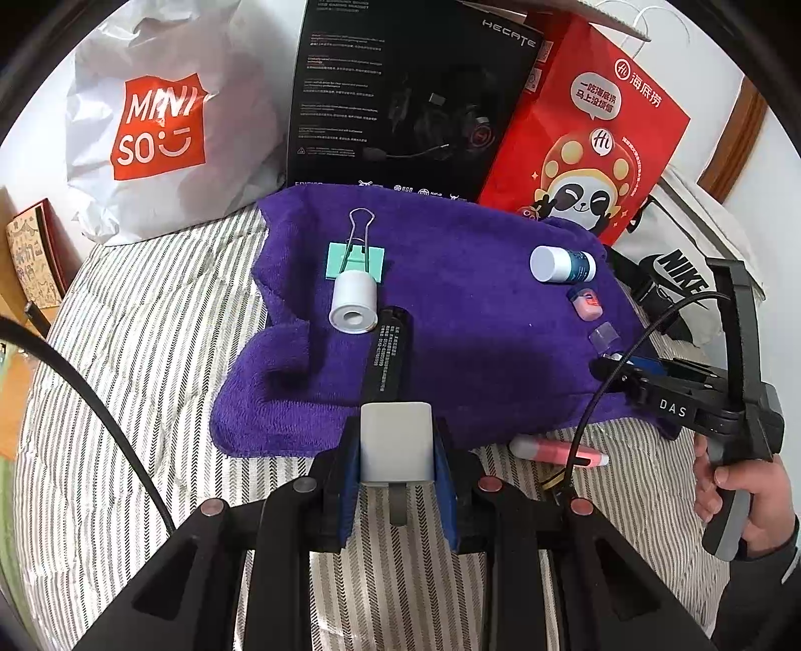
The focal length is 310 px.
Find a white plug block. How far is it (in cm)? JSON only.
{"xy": [396, 451], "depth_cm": 10.0}
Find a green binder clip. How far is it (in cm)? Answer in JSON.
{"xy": [357, 261], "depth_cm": 21.8}
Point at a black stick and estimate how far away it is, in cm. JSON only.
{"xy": [388, 351], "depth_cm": 18.1}
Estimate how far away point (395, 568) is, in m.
0.130
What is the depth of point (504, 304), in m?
0.247
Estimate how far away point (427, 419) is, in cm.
10.5
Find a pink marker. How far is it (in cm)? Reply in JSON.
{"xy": [556, 451], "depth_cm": 16.9}
